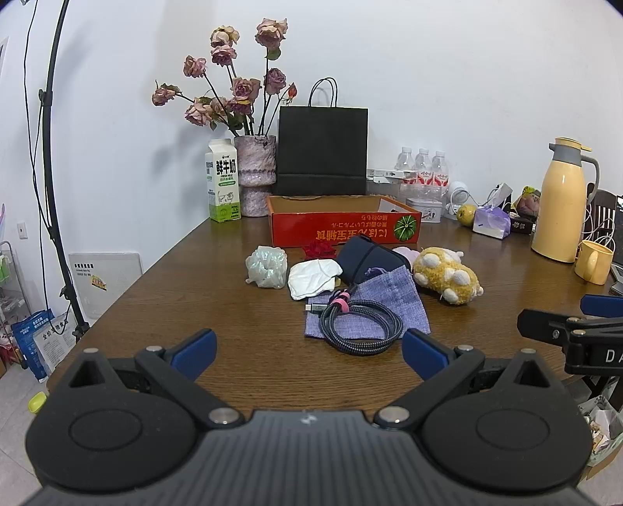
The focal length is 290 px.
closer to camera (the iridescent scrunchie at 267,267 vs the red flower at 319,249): The iridescent scrunchie
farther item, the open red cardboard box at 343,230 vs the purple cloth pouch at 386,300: The open red cardboard box
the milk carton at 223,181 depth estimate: 29.5 inches
